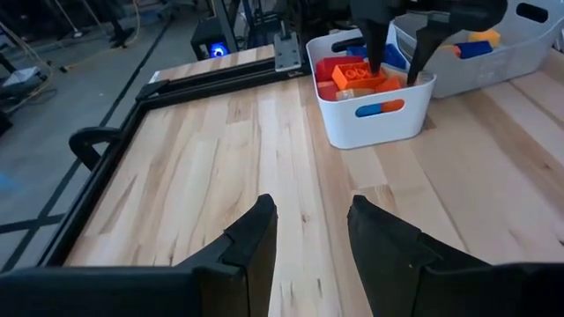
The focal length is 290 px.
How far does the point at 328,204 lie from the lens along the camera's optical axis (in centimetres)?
32.7

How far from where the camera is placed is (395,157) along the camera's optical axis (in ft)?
1.171

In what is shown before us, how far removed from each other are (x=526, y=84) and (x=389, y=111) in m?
0.228

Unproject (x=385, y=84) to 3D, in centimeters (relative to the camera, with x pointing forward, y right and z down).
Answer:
(37.5, 13.3, -10.1)

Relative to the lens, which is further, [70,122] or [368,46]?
[70,122]

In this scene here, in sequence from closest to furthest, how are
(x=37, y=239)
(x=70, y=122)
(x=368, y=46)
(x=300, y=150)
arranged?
1. (x=368, y=46)
2. (x=300, y=150)
3. (x=37, y=239)
4. (x=70, y=122)

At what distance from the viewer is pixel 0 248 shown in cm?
160.4

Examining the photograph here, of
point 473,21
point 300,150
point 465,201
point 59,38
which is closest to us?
point 473,21

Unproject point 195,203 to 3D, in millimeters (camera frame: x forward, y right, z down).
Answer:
(373, -117, 56)

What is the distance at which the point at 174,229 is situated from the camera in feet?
1.147

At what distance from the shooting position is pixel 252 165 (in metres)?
0.403

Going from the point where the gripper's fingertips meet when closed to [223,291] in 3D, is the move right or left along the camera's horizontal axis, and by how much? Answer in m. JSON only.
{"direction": "left", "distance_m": 0.020}

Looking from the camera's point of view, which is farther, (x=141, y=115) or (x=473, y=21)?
(x=141, y=115)

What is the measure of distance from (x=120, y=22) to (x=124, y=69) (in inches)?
58.73

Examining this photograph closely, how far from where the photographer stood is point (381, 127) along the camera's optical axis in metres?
0.357

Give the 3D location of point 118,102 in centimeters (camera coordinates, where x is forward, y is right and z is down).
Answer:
(265.5, -155.8, -55.2)

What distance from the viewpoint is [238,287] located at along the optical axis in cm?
5.3

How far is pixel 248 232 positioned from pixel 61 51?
5615 mm

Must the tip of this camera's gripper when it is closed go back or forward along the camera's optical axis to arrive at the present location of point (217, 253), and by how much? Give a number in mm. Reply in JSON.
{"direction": "back", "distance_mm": 46}

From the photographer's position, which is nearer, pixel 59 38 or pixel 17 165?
pixel 17 165

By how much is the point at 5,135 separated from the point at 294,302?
362.3cm

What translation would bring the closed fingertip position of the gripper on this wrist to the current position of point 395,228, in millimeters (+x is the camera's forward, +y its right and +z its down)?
(-33, 20, -1)

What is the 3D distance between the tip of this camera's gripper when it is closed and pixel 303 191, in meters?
0.240

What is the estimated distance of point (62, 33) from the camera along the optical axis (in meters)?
4.267

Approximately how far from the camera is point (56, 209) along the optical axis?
5.756ft

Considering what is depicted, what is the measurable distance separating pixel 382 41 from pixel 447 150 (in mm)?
156

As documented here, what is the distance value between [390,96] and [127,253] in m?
0.361
